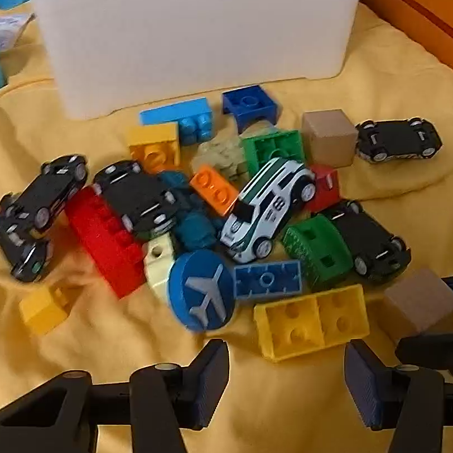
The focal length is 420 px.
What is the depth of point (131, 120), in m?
0.280
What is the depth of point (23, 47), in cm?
33.9
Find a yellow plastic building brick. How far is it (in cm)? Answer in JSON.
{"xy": [312, 321], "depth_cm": 18.0}
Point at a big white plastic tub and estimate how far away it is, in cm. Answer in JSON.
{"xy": [197, 3], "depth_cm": 23.6}
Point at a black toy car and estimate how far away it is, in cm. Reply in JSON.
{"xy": [398, 140], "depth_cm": 26.8}
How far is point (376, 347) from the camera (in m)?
0.192
